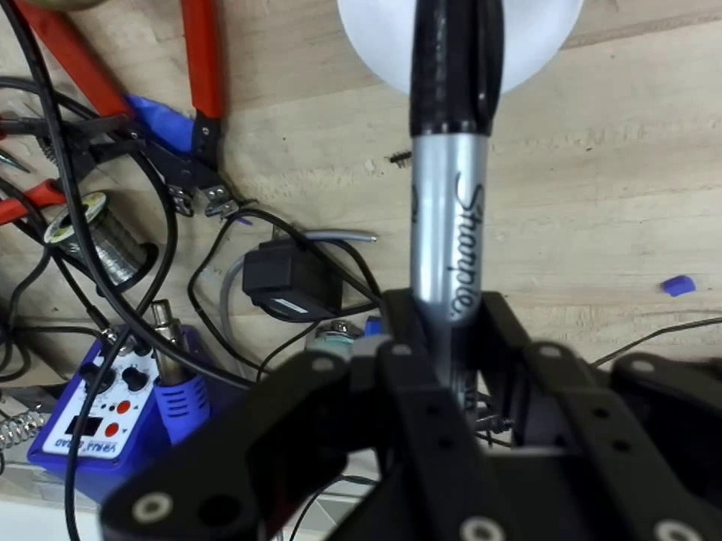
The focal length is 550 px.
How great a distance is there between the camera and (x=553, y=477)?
9.2cm

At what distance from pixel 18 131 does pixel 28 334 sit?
11.37 inches

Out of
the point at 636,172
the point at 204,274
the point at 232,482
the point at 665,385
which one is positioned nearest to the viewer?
the point at 232,482

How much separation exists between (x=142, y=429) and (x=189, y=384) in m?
0.067

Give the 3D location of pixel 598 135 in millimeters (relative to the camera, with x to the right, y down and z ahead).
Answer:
(119, -68, 280)

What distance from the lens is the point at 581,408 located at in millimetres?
100

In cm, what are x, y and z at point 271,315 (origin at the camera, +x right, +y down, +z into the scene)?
(-7.3, 3.7, 44.9)

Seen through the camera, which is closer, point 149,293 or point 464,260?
point 464,260

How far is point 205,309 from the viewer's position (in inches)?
18.44

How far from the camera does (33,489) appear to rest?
2.764 feet

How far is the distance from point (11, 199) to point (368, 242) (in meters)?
0.253

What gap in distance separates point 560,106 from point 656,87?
41mm

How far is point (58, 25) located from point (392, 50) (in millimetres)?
207

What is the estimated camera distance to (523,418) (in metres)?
0.131

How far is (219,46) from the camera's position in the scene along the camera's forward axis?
286mm

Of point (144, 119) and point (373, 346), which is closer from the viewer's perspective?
point (373, 346)

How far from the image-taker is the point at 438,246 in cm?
14.9

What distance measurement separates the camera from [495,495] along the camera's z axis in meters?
0.076

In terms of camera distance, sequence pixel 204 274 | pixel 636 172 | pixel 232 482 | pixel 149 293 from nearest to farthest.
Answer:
pixel 232 482
pixel 636 172
pixel 149 293
pixel 204 274

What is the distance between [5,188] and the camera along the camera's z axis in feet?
1.191

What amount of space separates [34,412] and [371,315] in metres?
0.488

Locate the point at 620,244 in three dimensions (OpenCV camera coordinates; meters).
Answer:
(0.152, -0.015, 0.329)

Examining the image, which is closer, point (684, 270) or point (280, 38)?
point (280, 38)
